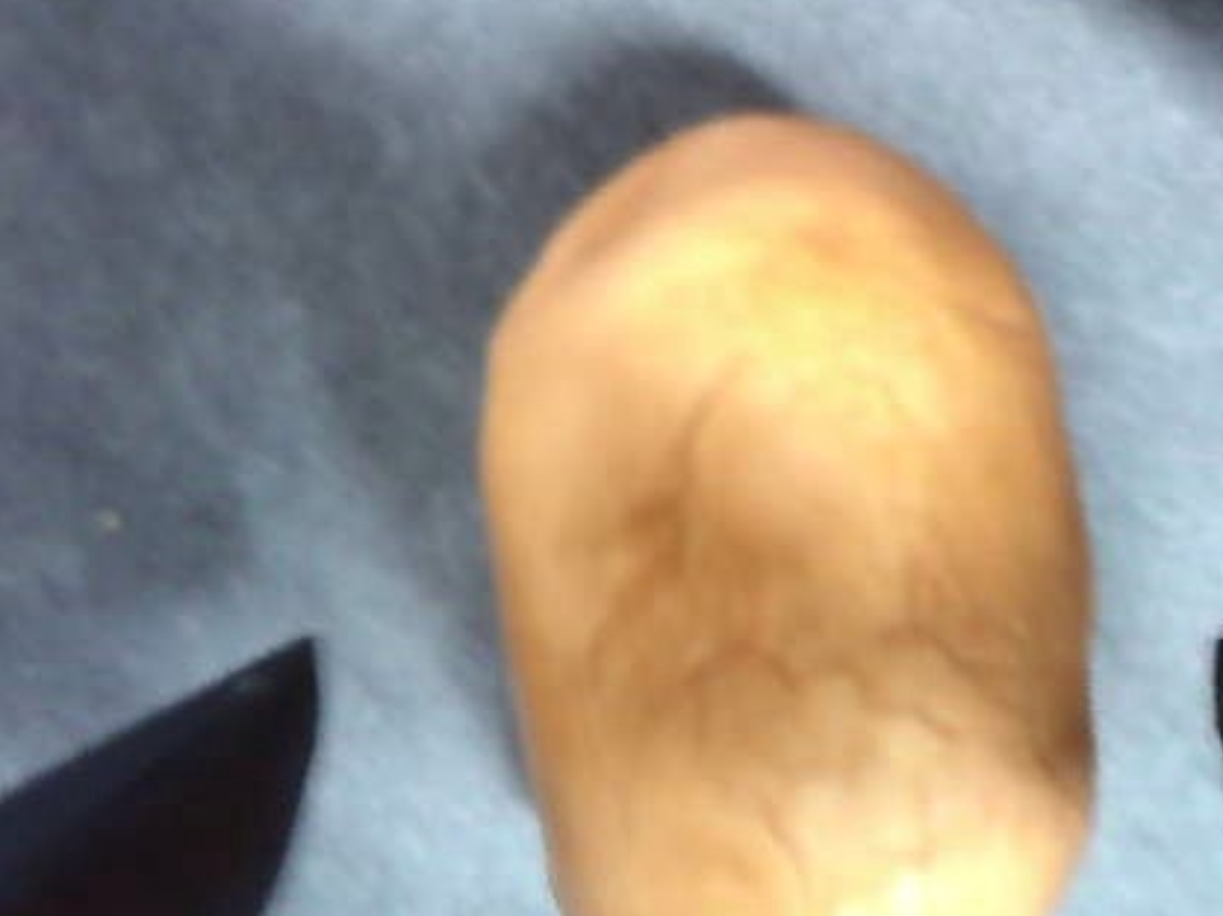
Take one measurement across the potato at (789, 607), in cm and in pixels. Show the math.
Physical span ≈ 5.4 cm
Endpoints: (501, 645), (1088, 569)
Span in pixels = √((1088 − 501)² + (645 − 569)²) = 592 px
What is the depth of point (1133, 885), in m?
0.170
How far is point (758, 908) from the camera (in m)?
0.103
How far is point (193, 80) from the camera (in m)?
0.150
